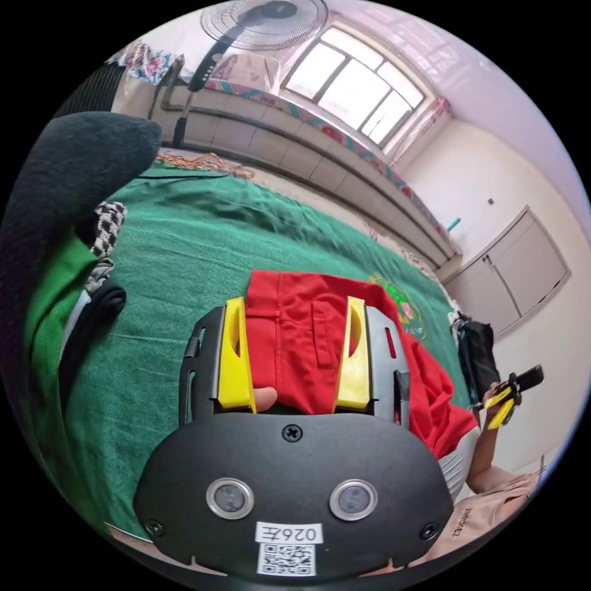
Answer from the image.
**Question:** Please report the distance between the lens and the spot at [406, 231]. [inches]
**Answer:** The depth is 75 in.

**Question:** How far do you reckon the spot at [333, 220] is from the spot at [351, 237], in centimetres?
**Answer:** roughly 11 cm

